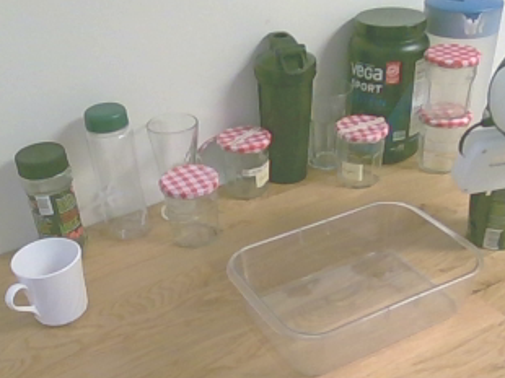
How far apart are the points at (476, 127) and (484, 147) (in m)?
0.024
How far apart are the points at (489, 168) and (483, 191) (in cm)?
4.1
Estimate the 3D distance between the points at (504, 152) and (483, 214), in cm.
10.0
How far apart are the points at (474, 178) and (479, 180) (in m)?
0.008
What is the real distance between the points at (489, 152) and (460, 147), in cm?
3.3
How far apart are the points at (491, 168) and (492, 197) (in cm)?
5.7
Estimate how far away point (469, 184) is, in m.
0.766
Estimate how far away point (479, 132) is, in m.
0.731
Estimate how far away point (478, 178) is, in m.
0.761
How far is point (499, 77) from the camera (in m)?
0.597
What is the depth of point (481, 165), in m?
0.747
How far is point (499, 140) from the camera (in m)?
0.728
